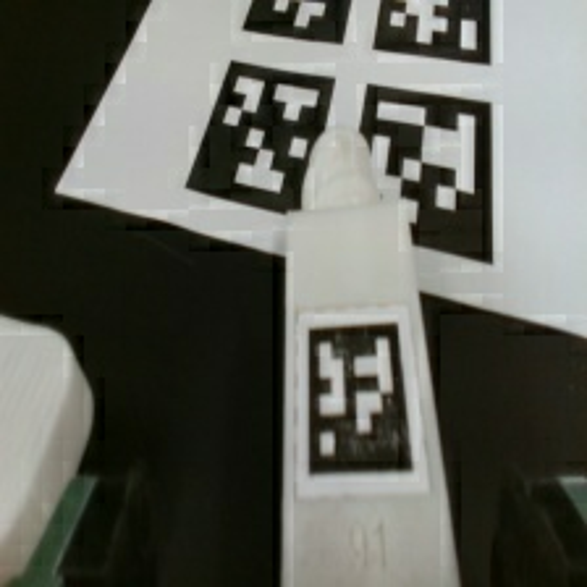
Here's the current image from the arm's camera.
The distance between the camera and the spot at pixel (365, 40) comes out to 18 centimetres.
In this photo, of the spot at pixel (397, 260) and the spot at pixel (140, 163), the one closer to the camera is the spot at pixel (397, 260).
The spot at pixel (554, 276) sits 13 centimetres from the camera.
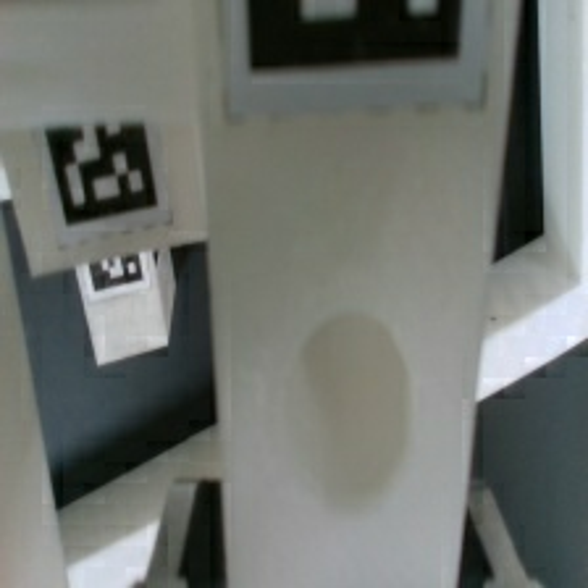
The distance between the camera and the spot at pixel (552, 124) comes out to 19 centimetres.
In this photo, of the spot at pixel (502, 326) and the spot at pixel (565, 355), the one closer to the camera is the spot at pixel (502, 326).
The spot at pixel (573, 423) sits 26 centimetres from the camera.
